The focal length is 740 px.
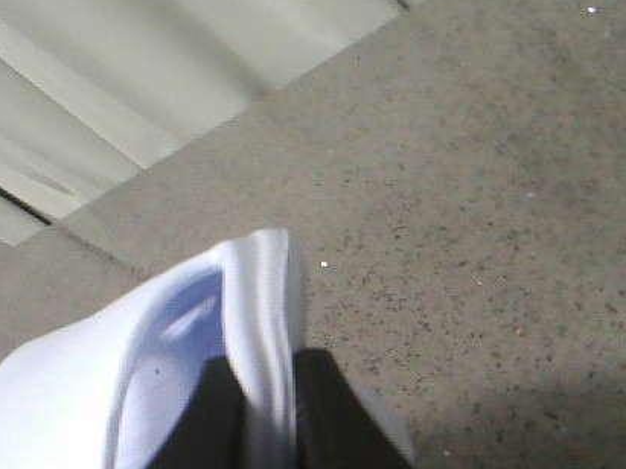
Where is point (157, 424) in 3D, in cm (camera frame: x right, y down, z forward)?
(-3.3, 4.0, 15.9)

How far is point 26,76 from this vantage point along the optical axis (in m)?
0.740

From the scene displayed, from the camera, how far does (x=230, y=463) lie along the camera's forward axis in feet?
0.269

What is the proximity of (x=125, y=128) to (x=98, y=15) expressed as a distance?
0.140 metres

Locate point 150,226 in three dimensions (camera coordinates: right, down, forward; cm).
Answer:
(-15.8, -0.8, 71.6)

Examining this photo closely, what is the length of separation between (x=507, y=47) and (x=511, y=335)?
0.666 feet

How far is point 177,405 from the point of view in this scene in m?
0.160

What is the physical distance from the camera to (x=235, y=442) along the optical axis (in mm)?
87

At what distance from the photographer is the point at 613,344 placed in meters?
0.303

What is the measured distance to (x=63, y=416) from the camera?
0.492ft

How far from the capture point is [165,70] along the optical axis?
2.267 feet

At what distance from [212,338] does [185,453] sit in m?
0.074

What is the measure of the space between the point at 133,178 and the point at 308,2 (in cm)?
33.1

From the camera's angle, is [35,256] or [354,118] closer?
[354,118]

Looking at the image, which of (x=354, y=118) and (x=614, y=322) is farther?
(x=354, y=118)

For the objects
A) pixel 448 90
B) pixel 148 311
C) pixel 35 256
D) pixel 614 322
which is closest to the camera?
pixel 148 311

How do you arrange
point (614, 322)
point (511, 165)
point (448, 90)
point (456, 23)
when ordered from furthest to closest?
point (456, 23), point (448, 90), point (511, 165), point (614, 322)

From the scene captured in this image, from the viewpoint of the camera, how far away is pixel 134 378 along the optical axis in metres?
0.160

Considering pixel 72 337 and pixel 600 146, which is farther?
pixel 600 146

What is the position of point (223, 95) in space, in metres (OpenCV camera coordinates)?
(-0.086, -0.134, 0.707)

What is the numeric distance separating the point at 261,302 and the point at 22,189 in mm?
889

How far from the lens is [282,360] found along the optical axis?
10.6 centimetres

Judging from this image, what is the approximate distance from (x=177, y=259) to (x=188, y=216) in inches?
1.95
